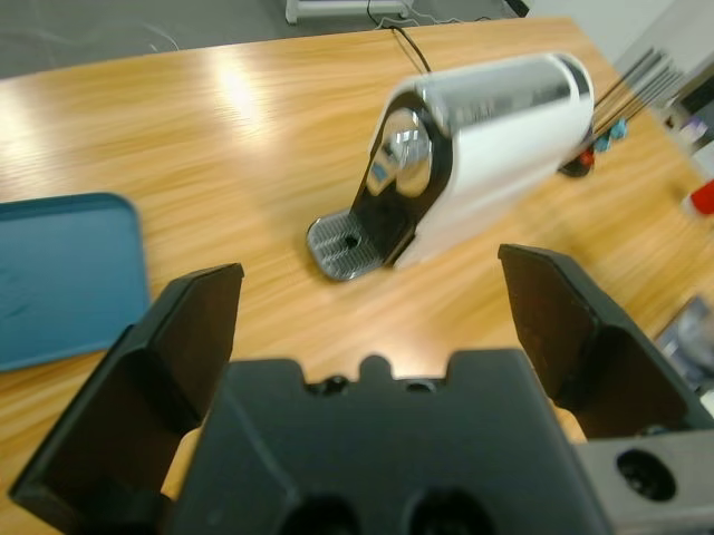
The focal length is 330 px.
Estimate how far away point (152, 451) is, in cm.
7.8
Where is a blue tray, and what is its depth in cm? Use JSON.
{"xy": [73, 275], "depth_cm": 32.7}
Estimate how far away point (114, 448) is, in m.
0.066
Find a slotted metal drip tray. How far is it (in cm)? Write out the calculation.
Pixel: (346, 255)
Endpoints: (323, 218), (359, 276)
Size in pixels = √((359 - 323)² + (276 - 218)²) = 68 px
Actual size ≈ 8.4 cm
Distance = focal length · actual size / size in pixels = 330 · 8.4 / 68 = 40.8 cm
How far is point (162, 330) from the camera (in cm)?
7.7
